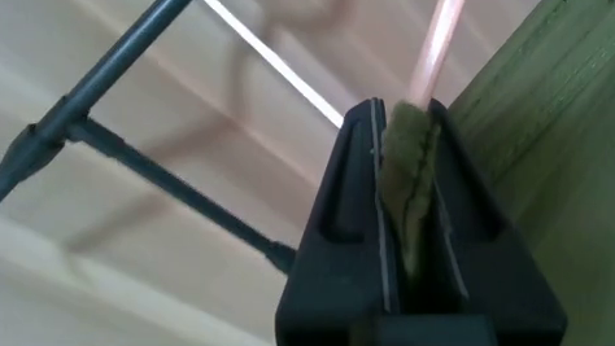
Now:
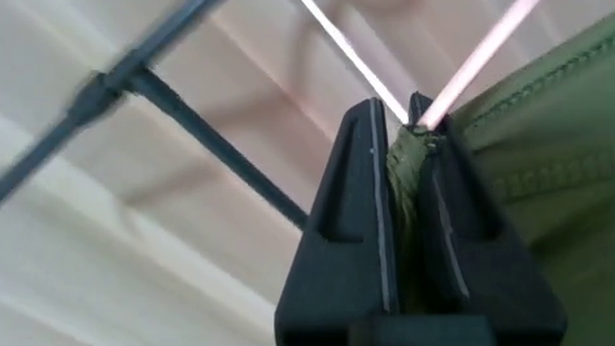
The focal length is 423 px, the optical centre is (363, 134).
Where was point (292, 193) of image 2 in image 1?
[245, 216]
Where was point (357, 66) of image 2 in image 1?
[295, 85]
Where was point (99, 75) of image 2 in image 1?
[30, 127]
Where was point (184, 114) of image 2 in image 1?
[125, 153]
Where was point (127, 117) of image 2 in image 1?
[63, 162]
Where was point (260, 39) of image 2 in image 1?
[195, 68]
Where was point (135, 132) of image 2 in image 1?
[74, 177]
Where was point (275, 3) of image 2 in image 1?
[206, 32]
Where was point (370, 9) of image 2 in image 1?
[301, 28]
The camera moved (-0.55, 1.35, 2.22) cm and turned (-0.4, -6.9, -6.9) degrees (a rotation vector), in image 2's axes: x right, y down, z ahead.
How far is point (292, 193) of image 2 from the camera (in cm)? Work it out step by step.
Match in image 1: (245, 216)
Lens distortion: small
Corrected for the turn = (245, 216) rotated by (0.4, 6.9, 6.9) degrees = (290, 199)
Shift in y = 199 - 193 = 6 px, too small to triangulate
Depth ≈ 67.9 cm
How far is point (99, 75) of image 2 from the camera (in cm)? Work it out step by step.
Match in image 1: (30, 127)
Lens distortion: too large to triangulate
Depth ≈ 44.1 cm
